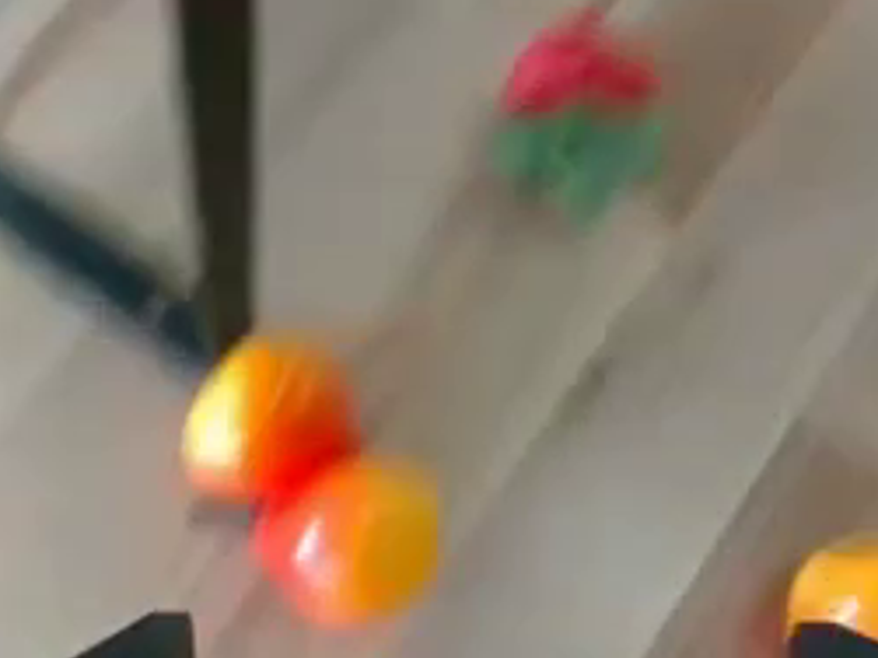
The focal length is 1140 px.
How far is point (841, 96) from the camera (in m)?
0.268
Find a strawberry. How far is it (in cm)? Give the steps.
Pixel: (582, 124)
Edge pixels: (515, 182), (641, 56)
Span in the image = √((641 − 515)² + (182 − 56)²) = 178 px
True span ≈ 3.6 cm
Distance = focal length × true span / span in the image = 1140 × 3.6 / 178 = 23.1 cm
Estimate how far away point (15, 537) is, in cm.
22.5
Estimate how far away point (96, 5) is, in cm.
25.7
